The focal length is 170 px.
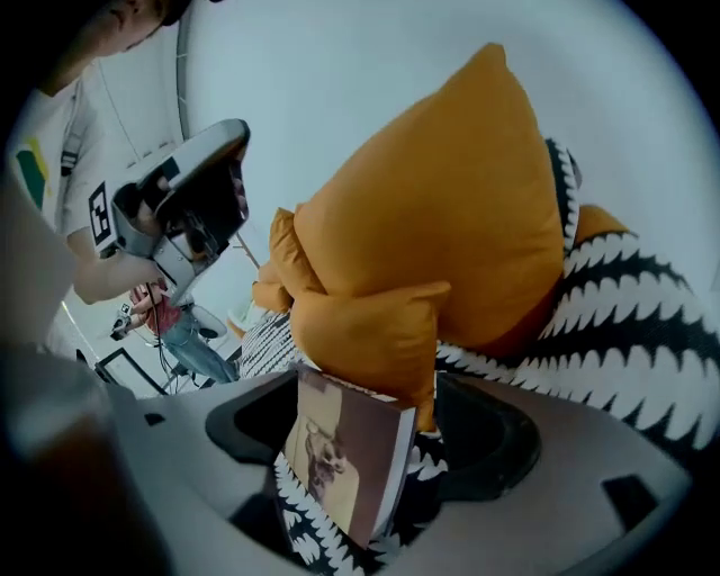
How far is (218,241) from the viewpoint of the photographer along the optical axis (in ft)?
0.534

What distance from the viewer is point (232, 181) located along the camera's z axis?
140 mm

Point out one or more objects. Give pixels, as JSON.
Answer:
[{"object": "orange cushion", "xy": [439, 237]}, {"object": "book", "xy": [343, 467]}]
